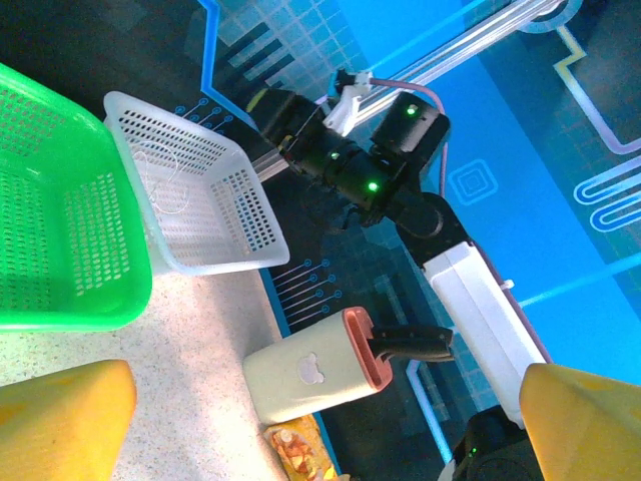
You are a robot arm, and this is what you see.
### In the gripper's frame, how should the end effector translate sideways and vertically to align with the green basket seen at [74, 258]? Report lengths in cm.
Go 28.4 cm left and 14.3 cm down.

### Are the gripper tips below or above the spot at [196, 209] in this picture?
In the picture, the gripper tips are below the spot at [196, 209].

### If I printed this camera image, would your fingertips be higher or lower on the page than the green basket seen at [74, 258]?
In the camera image, the fingertips appear lower than the green basket seen at [74, 258].

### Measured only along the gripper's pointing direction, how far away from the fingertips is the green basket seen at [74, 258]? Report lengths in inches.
12.1 in along the approach axis.

